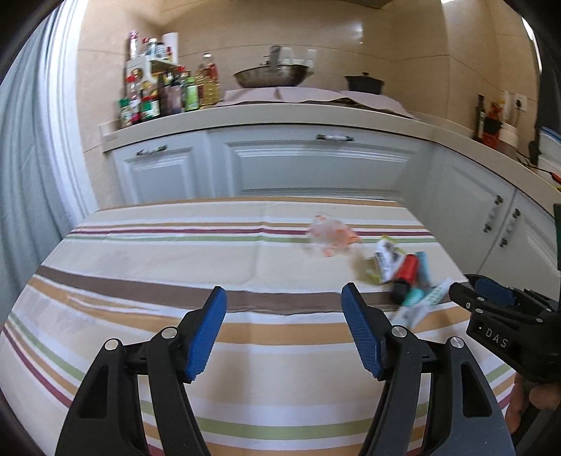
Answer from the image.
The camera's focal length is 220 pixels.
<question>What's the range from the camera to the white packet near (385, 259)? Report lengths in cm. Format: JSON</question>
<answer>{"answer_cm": 23.1}</answer>
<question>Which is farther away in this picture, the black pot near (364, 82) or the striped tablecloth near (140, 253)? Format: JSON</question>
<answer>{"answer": "black pot"}</answer>
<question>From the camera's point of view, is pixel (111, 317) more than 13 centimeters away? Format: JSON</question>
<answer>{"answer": true}</answer>
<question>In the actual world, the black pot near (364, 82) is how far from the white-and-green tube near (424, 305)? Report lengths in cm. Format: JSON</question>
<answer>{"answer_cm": 91.6}</answer>
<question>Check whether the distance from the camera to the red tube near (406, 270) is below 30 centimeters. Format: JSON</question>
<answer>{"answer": true}</answer>
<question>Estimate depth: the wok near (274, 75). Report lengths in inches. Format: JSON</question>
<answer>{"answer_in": 24.7}</answer>
